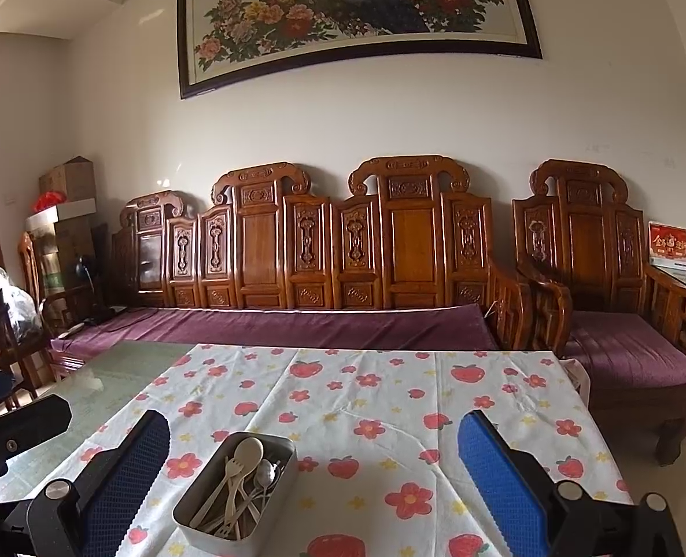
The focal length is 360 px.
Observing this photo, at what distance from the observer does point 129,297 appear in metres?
1.849

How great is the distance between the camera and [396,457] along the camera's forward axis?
0.523 metres

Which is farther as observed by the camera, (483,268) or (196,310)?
(196,310)

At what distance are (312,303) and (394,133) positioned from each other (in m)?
0.854

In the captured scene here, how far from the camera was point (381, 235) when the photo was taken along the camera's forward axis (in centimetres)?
152.5

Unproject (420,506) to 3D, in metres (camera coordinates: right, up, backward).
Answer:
(0.116, -0.315, -0.418)

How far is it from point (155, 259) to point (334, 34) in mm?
1522

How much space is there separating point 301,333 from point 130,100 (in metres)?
1.775

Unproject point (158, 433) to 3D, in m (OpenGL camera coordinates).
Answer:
(-0.059, -0.049, -0.095)

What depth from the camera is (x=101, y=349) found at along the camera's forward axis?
1283 mm

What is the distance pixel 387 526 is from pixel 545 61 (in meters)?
1.817

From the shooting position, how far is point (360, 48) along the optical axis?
1.391 metres

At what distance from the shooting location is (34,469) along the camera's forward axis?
0.432m

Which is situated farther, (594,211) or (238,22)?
(238,22)

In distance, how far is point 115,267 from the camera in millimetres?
1871

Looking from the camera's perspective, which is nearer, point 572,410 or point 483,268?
point 572,410

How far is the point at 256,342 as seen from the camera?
125.0 centimetres

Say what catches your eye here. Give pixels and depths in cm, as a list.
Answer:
- beige fork (232,470): 46.8 cm
